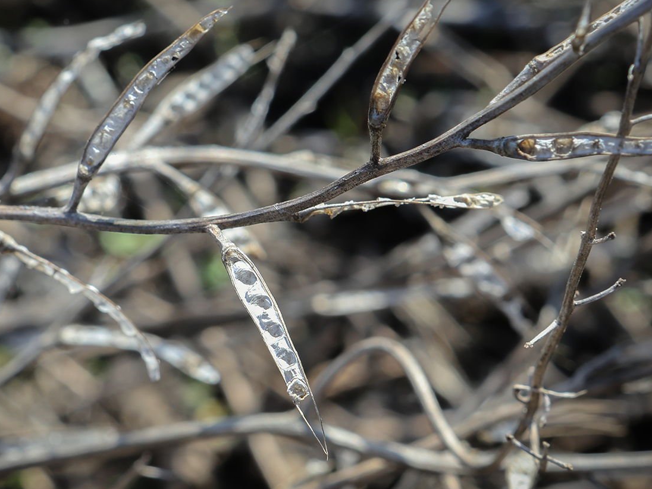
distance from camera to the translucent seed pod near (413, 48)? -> 12.7 centimeters
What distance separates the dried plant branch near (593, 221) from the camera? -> 12.6 centimeters
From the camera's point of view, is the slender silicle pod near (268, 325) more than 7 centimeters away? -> Yes
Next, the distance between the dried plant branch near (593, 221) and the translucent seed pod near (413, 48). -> 4.2 centimeters
